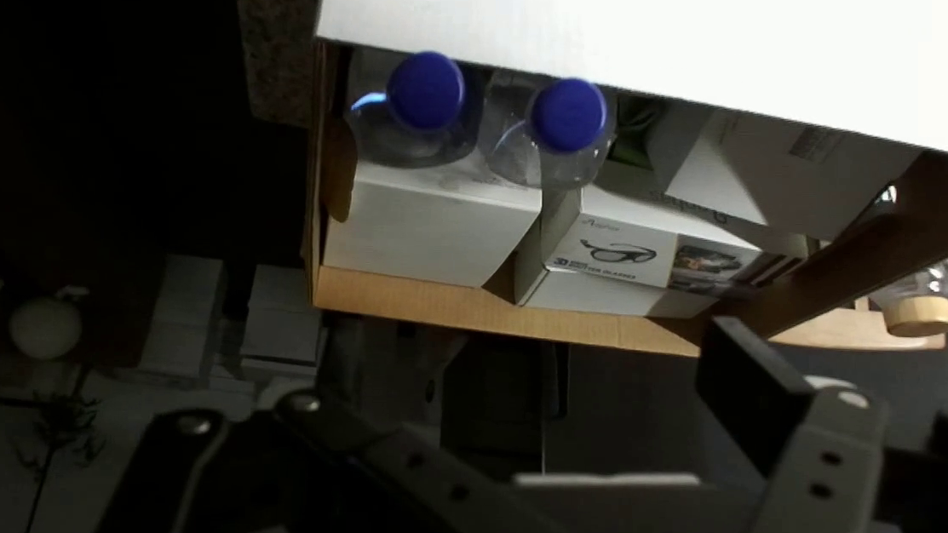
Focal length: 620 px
**Question:** Compared with the blue cap at (427, 87), is the tan cap at (919, 317) further right or left in the photo? Format: JSON
**Answer:** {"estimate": "right"}

**Question:** Does sliding the blue cap at (427, 87) across to the tan cap at (919, 317) bring it closer to the camera or take it farther from the camera? Format: JSON
**Answer:** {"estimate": "farther"}

**Question:** Is the blue cap at (427, 87) narrow enough for the jaws at an opening of 6 cm? Format: JSON
**Answer:** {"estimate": true}

**Question:** Which is it in the photo: is the tan cap at (919, 317) up or down from the blue cap at (427, 87)? Format: JSON
**Answer:** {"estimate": "down"}

